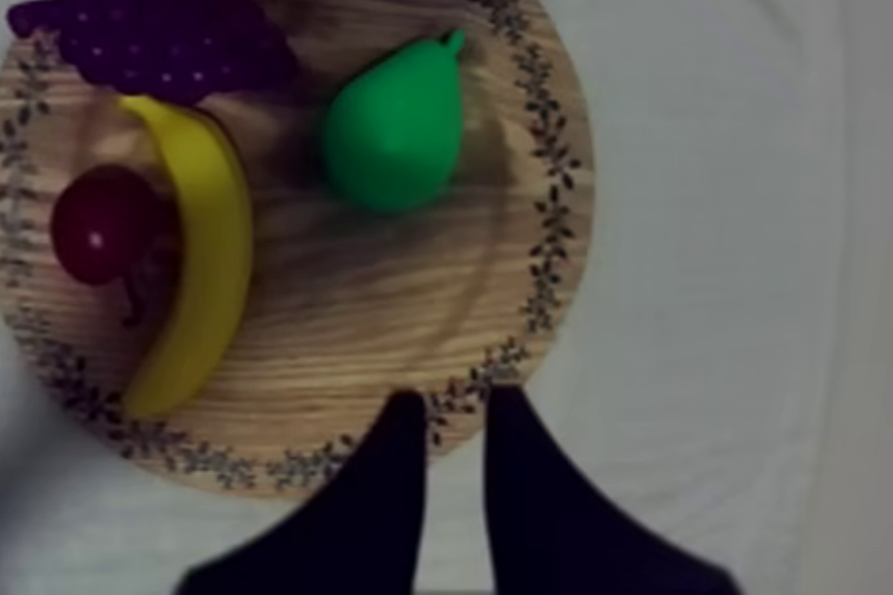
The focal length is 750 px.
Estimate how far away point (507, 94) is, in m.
0.380
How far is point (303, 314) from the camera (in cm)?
36.3
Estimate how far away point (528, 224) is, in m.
0.392
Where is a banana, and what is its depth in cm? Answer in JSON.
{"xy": [196, 268], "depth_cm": 31.5}
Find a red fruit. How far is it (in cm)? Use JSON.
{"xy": [106, 224], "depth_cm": 28.9}
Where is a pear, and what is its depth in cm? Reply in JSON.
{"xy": [392, 134], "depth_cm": 32.5}
